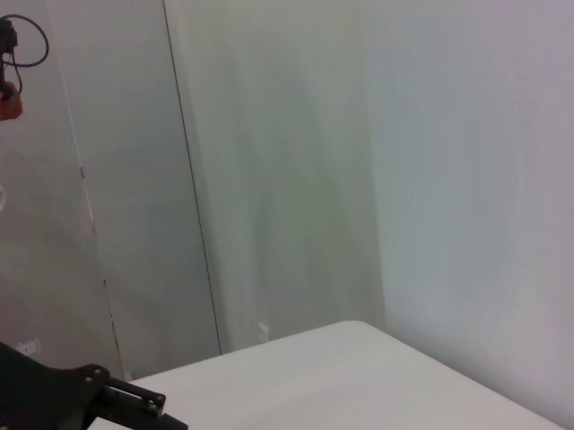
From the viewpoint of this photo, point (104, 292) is 1.47 metres away.
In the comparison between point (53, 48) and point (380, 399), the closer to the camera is point (380, 399).
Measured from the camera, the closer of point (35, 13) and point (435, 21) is point (435, 21).
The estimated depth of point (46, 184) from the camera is 1.38 metres.
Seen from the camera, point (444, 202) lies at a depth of 0.60 metres.
